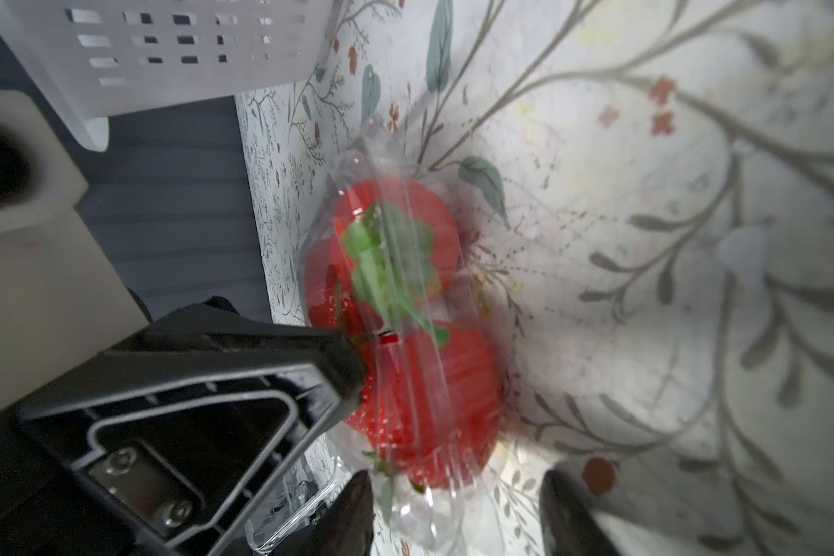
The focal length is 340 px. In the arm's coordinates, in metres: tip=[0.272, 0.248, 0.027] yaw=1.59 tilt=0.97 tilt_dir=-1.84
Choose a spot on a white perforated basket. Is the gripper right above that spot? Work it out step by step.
White perforated basket: at (114, 57)
Spot straight below the gripper: (461, 490)
Gap right in the picture: about -0.123 m
Gap up in the picture: about 0.121 m
Picture right, in the arm's axes = (cos(yaw), sin(yaw)) = (cos(1.59), sin(1.59)) = (-0.019, 1.000)
Picture up, in the arm's axes = (-sin(yaw), cos(yaw)) = (-1.000, -0.019)
Move = gap right * picture right + gap up * picture up = -0.123 * (-0.019, 1.000) + 0.121 * (-1.000, -0.019) = (-0.119, -0.125) m
Target = tip + move = (0.272, 0.248) + (-0.119, -0.125) = (0.153, 0.123) m
Distance to move = sqrt((-0.119)^2 + (-0.125)^2) = 0.173 m
Lined up (within 0.02 m)? 0.173 >= 0.02, so no
